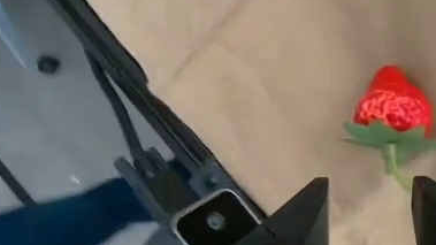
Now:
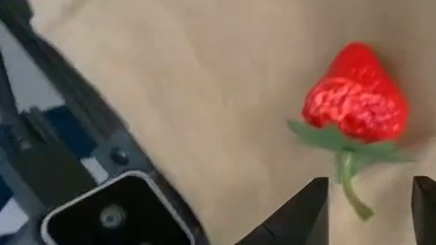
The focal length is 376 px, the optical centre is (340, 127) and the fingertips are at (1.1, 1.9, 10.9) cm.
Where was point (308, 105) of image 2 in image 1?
[358, 112]
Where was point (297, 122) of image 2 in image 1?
[350, 125]
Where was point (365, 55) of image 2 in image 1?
[394, 73]
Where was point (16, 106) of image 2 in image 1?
[141, 147]
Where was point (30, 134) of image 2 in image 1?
[152, 166]
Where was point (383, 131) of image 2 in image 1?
[416, 121]
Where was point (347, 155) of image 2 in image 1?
[391, 147]
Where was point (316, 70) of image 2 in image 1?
[359, 91]
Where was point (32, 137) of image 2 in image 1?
[154, 169]
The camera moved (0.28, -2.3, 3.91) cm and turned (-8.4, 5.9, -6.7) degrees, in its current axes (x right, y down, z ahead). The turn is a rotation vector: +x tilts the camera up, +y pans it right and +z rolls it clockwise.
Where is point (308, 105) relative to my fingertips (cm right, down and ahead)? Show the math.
In image 1: (358, 112)
Lens distortion: small
Without the rotation = (358, 112) rotated by (8.4, -5.9, 6.7) degrees = (324, 56)
Parallax in y = 56 - 105 = -49 px
Pixels from centre = 56 - 127 = -71 px
Depth = (focal length * move down - pixels from centre * move ahead) / parallax = (376 * (-2.3) - (-71) * 3.91) / (-49) = (-864.8 - (-277.61)) / (-49) = -587.19 / (-49) = 12.0 cm
Right of the camera = (x - centre x) * depth / focal length = (308 - 340) * 12.0 / 376 = -1.0 cm
Down from the camera = (y - centre y) * depth / focal length = (105 - 127) * 12.0 / 376 = -0.7 cm
From the fingertips = (right, down, depth) - fingertips = (-1.0, -0.7, 12.0) - (1.1, 1.9, 10.9) = (-2.1, -2.6, 1.1) cm
Is that point where the fingertips would close? no
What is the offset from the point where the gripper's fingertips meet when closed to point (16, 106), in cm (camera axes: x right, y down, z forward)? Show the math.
In image 1: (141, 147)
Lens distortion: small
Without the rotation = (141, 147) rotated by (8.4, -5.9, 6.7) degrees = (89, 64)
Parallax in x = 89 - 16 = 73 px
Pixels from centre = 89 - 340 = -251 px
Depth = (focal length * move right - pixels from centre * move ahead) / parallax = (376 * 0.28 - (-251) * 3.91) / 73 = (105.28 - (-981.41)) / 73 = 1086.69 / 73 = 14.9 cm
Right of the camera: about -13.0 cm
Down from the camera: about -0.9 cm
From the fingertips = (right, down, depth) - fingertips = (-13.0, -0.9, 14.9) - (1.1, 1.9, 10.9) = (-14.1, -2.8, 4.0) cm
Is that point where the fingertips would close? no
